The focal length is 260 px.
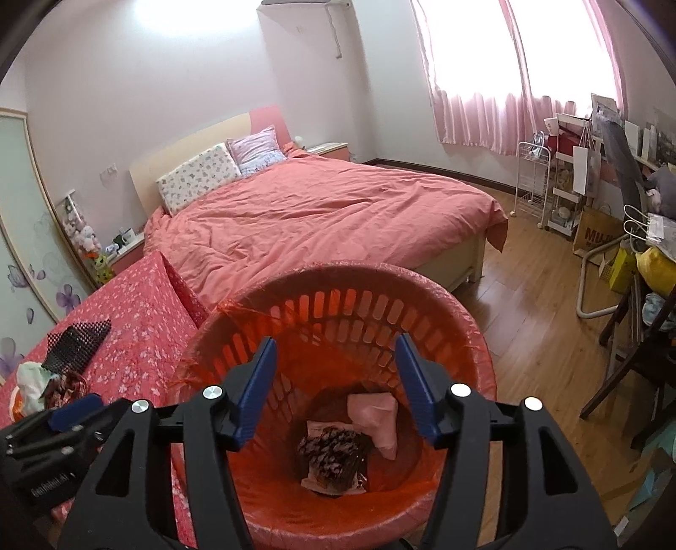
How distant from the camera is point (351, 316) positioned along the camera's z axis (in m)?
0.29

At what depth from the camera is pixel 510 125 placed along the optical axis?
131.7 centimetres

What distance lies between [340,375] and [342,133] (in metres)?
2.65

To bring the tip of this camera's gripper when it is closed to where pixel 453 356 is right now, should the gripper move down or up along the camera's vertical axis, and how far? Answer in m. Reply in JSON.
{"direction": "down", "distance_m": 0.026}

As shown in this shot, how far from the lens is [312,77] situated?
6.544 ft

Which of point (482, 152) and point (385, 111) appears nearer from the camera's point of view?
point (482, 152)

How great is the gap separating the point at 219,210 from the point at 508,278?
156.1 centimetres

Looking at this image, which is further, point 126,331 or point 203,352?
point 126,331

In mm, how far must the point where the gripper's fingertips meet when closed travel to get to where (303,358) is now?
204

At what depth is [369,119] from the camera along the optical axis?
2512 mm

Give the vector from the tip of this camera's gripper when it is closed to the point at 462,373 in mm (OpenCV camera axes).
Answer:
(89, 34, 34)

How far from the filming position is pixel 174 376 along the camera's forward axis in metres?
0.19

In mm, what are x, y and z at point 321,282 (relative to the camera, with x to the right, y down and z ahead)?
(-17, 6, 274)

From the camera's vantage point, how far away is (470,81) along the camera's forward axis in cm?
138.6

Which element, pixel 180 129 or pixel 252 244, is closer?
pixel 252 244

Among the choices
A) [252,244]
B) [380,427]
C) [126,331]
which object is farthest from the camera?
[252,244]

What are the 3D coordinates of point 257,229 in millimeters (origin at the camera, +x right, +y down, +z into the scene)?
(-315, -185, 991)

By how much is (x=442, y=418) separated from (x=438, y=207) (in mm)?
838

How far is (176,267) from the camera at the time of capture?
88.6 cm

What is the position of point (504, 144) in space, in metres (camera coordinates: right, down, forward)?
(1.204, -0.952, 1.430)

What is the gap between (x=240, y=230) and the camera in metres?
1.03

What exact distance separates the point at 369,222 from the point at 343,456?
0.66m

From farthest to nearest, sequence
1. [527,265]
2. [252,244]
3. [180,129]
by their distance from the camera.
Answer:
[180,129] > [527,265] > [252,244]

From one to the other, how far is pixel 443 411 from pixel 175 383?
0.715ft

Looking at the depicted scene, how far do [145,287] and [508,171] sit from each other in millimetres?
2260

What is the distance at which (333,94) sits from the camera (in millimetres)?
2185

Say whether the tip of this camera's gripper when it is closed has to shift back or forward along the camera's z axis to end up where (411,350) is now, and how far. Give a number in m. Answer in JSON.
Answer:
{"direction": "back", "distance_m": 0.030}
